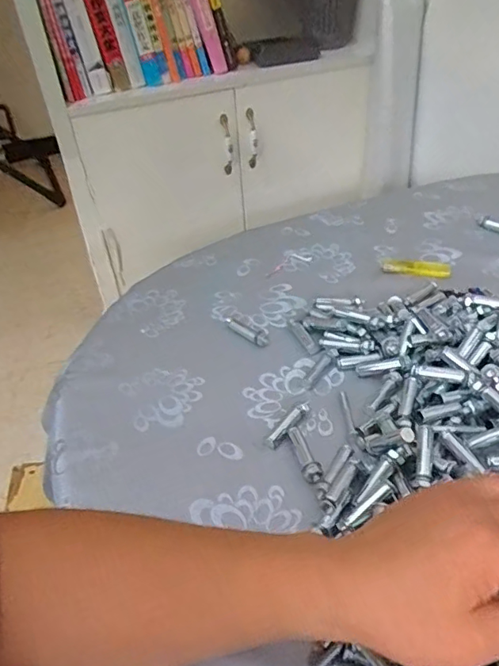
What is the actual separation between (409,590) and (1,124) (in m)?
2.670

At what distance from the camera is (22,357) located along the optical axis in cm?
164.4

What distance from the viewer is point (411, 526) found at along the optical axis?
282mm

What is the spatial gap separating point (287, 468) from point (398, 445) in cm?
9.1

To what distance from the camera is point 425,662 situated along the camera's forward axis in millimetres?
257

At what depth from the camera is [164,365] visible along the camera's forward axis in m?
0.517

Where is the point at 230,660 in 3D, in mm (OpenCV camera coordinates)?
(-12, 202, 319)

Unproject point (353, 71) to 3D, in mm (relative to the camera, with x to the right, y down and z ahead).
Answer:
(244, -612, 1214)

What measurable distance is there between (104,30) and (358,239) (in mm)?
666

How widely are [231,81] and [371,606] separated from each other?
1.138 metres

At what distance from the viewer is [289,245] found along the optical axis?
0.673 m

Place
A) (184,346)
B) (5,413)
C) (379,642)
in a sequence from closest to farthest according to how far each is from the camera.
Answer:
1. (379,642)
2. (184,346)
3. (5,413)

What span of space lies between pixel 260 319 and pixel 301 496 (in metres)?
0.215

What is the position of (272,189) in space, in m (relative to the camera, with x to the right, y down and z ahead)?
(0.060, -0.378, 1.370)

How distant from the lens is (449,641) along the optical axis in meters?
0.253

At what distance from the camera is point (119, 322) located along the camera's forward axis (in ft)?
1.902

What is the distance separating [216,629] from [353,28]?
1442mm

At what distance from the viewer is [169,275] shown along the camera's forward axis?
25.12 inches

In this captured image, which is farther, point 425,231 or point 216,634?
point 425,231

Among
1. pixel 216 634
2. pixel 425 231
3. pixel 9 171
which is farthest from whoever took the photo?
pixel 9 171

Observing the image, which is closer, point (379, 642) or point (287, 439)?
point (379, 642)

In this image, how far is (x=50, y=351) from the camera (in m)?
1.670

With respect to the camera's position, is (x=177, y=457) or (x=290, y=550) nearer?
(x=290, y=550)
